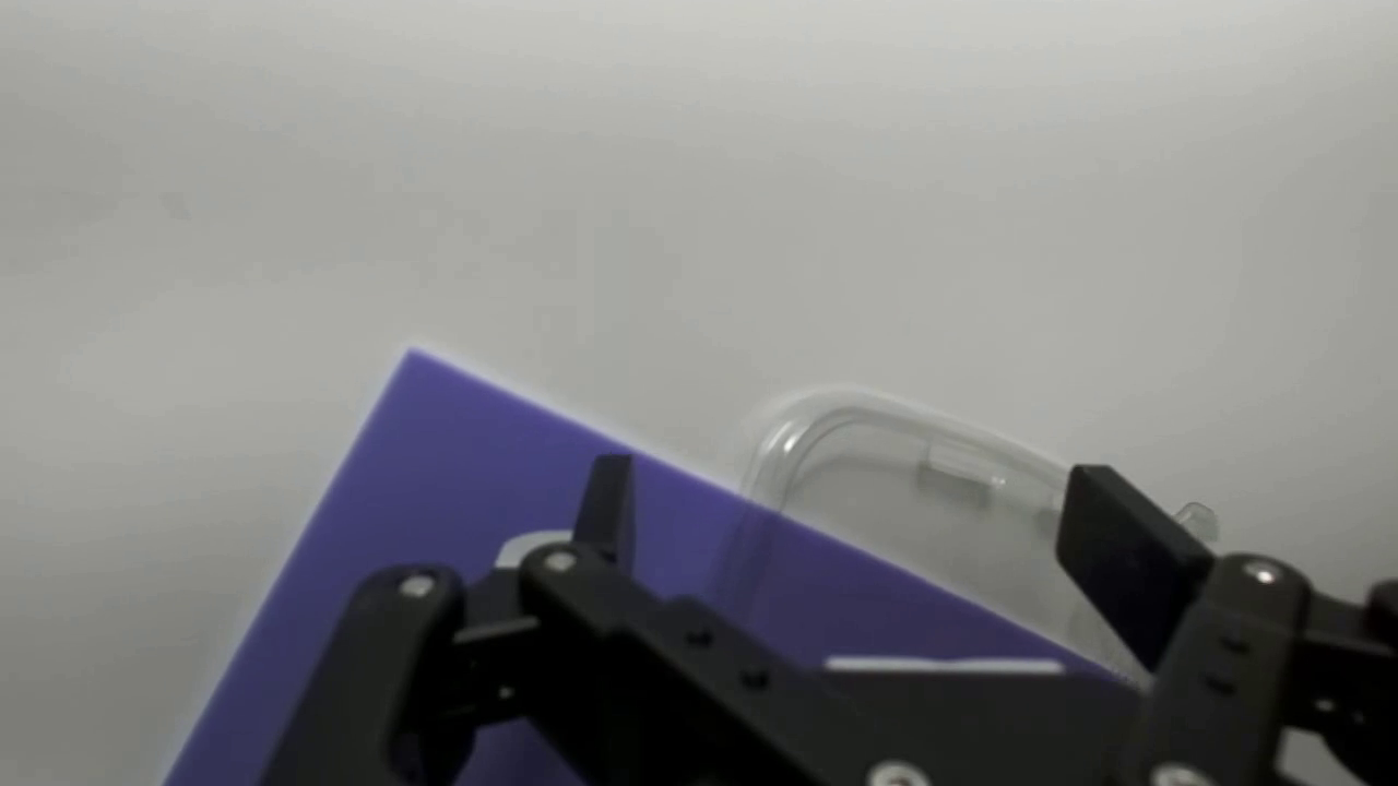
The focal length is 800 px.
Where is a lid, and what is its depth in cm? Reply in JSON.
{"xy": [904, 481], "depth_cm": 20.8}
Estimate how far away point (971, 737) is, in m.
0.09
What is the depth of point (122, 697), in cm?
14.4
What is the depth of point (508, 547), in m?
0.16
